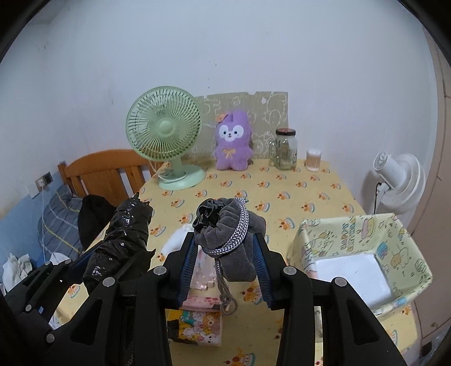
Pick the yellow patterned box located at (363, 253) as your reference: is the white soft pack to the left or to the right in the frame? Left.
To put the cotton-swab tub located at (314, 160) at the yellow patterned box located at (363, 253), which way in the frame must it move? Answer with up or down. Down.
In this photo, which way must the cotton-swab tub located at (314, 160) travel vertically to reach the white soft pack: up or down? Down.
Looking at the yellow patterned box located at (363, 253), would the green fan have to come closer to the camera or go farther from it to end up there? Closer.
Looking at this image, is the purple plush toy narrow enough for a gripper whose fingers open to 7.7 cm? Yes or no? No.
To head to the green fan, should the yellow patterned box located at (363, 253) move down or up in the image? Up.
When the grey drawstring pouch is moved to the cotton-swab tub located at (314, 160), does it go right or left in the photo? Right.
Is the white soft pack at a smaller or larger distance from the camera than the purple plush toy? Say closer or farther. Closer.
